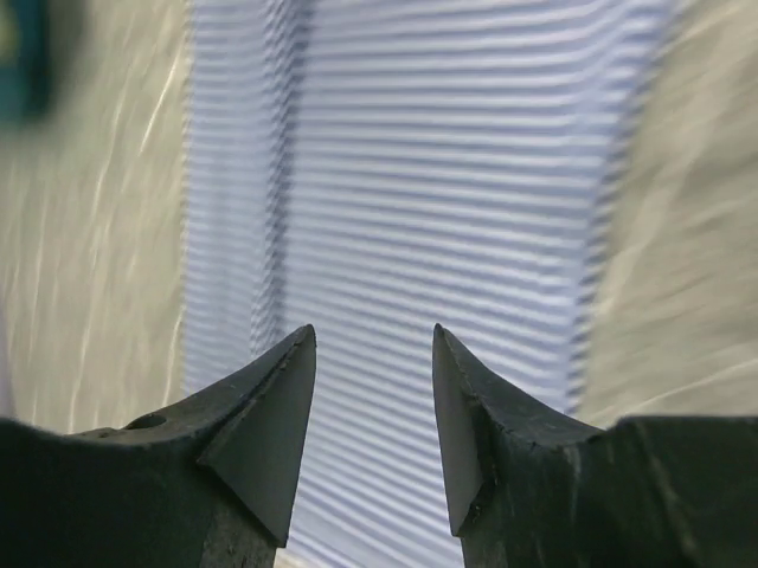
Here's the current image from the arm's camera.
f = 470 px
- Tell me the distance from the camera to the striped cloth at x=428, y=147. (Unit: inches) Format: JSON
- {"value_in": 10.2}
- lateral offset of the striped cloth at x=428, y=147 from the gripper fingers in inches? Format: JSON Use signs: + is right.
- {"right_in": 1.0}
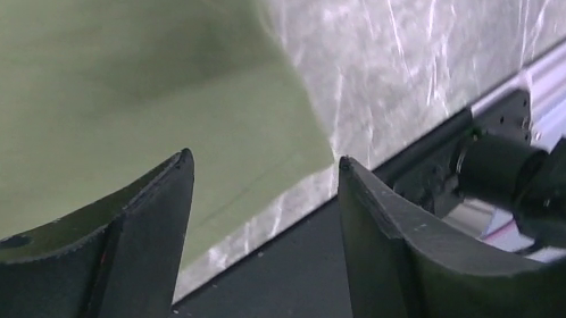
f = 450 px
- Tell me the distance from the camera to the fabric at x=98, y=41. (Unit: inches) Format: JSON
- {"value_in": 8.8}
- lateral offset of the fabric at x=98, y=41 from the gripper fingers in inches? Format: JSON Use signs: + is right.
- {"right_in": -3.5}
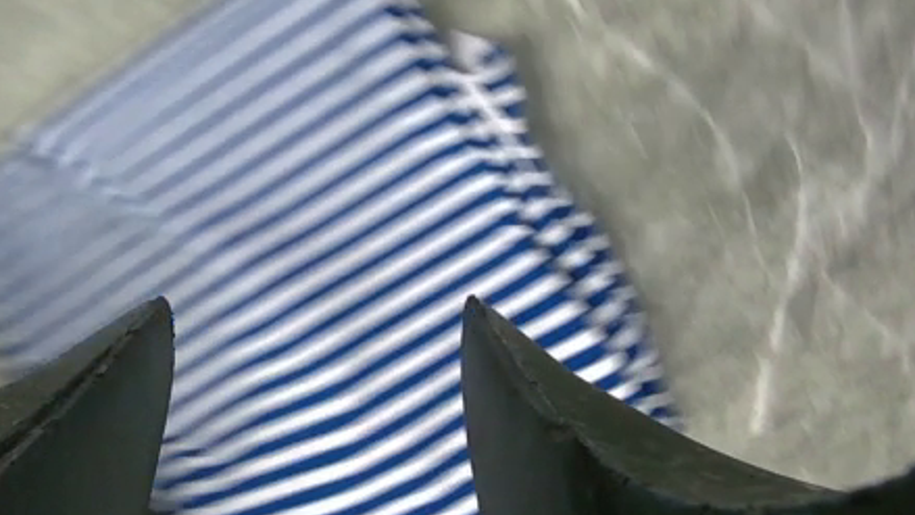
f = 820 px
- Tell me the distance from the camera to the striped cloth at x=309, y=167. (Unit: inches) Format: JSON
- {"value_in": 11.0}
